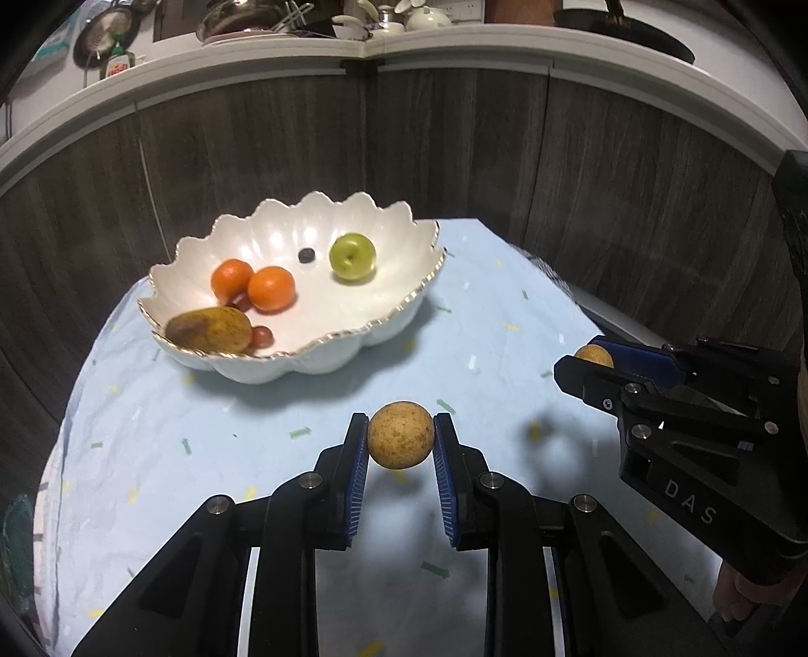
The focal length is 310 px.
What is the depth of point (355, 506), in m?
0.078
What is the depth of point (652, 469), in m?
0.061
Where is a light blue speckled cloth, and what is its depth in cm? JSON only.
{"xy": [155, 436], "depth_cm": 17.7}
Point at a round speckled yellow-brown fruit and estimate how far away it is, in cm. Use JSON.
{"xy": [402, 429], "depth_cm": 10.3}
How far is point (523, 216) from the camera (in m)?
0.426
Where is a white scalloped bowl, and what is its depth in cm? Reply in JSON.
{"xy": [332, 320], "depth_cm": 27.2}
